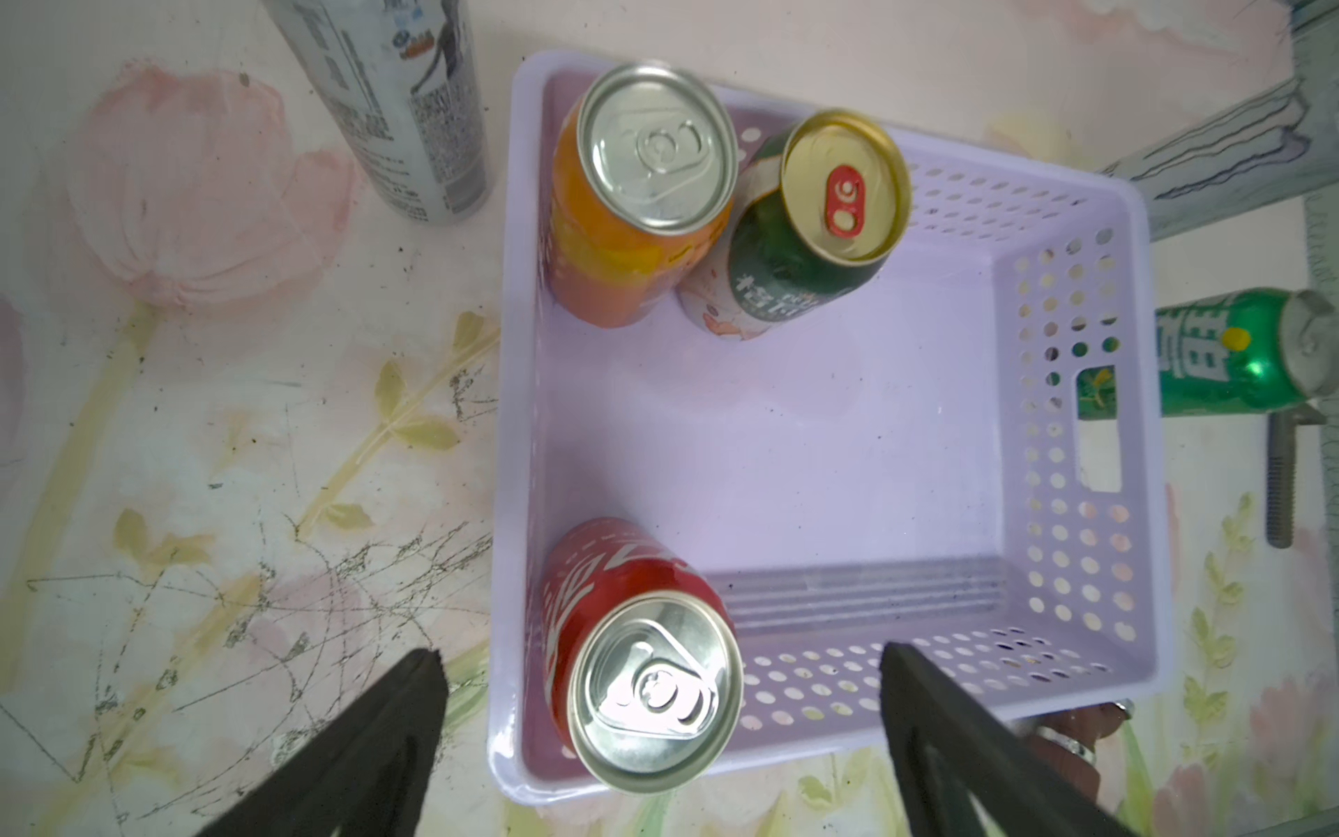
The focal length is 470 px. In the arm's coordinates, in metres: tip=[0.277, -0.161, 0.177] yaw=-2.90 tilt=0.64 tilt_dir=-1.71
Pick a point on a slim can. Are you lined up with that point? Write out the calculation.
Slim can: pixel (644, 667)
Going straight down, the gripper lands at: (619, 608)
Offset right in the picture ≈ 0.007 m
Offset up in the picture ≈ -0.016 m
Picture right, in the arm's axes = (cos(yaw), sin(yaw)) = (cos(-2.90), sin(-2.90)) = (-0.971, -0.239)
Picture up, in the arm's axes = (-sin(yaw), cos(yaw)) = (0.239, -0.971)
Move = offset right × picture right + offset up × picture up = 0.007 × (-0.971, -0.239) + (-0.016) × (0.239, -0.971) = (-0.011, 0.014) m
Goal = tip + move = (0.277, -0.161) + (-0.011, 0.014) = (0.266, -0.147) m
Distance to move = √((-0.011)² + 0.014²) = 0.018 m
Lined up (within 0.02 m)? 0.018 < 0.02, so yes
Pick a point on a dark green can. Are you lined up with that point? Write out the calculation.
Dark green can: pixel (1215, 338)
Going straight down, the gripper lands at: (619, 608)
Offset right in the picture ≈ 0.334 m
Offset up in the picture ≈ 0.103 m
Picture right, in the arm's axes = (cos(yaw), sin(yaw)) = (cos(-2.90), sin(-2.90)) = (-0.971, -0.239)
Picture up, in the arm's axes = (-sin(yaw), cos(yaw)) = (0.239, -0.971)
Move = offset right × picture right + offset up × picture up = 0.334 × (-0.971, -0.239) + 0.103 × (0.239, -0.971) = (-0.300, -0.180) m
Goal = tip + move = (0.277, -0.161) + (-0.300, -0.180) = (-0.023, -0.341) m
Distance to move = √((-0.300)² + (-0.180)²) = 0.350 m
Lined up (within 0.02 m)? 0.350 ≥ 0.02, so no
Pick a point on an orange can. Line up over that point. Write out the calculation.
Orange can: pixel (648, 149)
Going straight down, the gripper lands at: (619, 608)
Offset right in the picture ≈ 0.008 m
Offset up in the picture ≈ 0.135 m
Picture right, in the arm's axes = (cos(yaw), sin(yaw)) = (cos(-2.90), sin(-2.90)) = (-0.971, -0.239)
Picture up, in the arm's axes = (-sin(yaw), cos(yaw)) = (0.239, -0.971)
Move = offset right × picture right + offset up × picture up = 0.008 × (-0.971, -0.239) + 0.135 × (0.239, -0.971) = (0.024, -0.133) m
Goal = tip + move = (0.277, -0.161) + (0.024, -0.133) = (0.301, -0.294) m
Distance to move = √(0.024² + (-0.133)²) = 0.135 m
Already lined up (within 0.02 m)? 0.135 ≥ 0.02, so no
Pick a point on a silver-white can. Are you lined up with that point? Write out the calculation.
Silver-white can: pixel (383, 54)
Going straight down, the gripper lands at: (619, 608)
Offset right in the picture ≈ -0.070 m
Offset up in the picture ≈ 0.150 m
Picture right, in the arm's axes = (cos(yaw), sin(yaw)) = (cos(-2.90), sin(-2.90)) = (-0.971, -0.239)
Picture up, in the arm's axes = (-sin(yaw), cos(yaw)) = (0.239, -0.971)
Move = offset right × picture right + offset up × picture up = -0.070 × (-0.971, -0.239) + 0.150 × (0.239, -0.971) = (0.104, -0.129) m
Goal = tip + move = (0.277, -0.161) + (0.104, -0.129) = (0.381, -0.290) m
Distance to move = √(0.104² + (-0.129)²) = 0.166 m
Lined up (within 0.02 m)? 0.166 ≥ 0.02, so no
